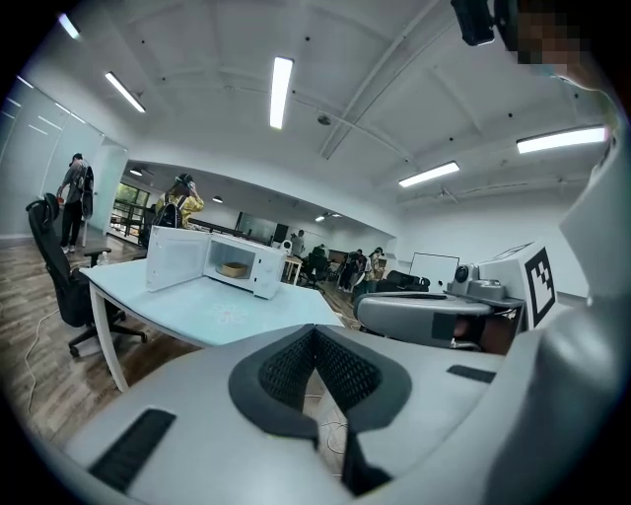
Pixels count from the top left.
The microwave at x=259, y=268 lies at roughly 75 centimetres from the camera.
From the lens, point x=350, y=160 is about 315 centimetres away.
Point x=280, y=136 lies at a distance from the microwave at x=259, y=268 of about 358 centimetres.
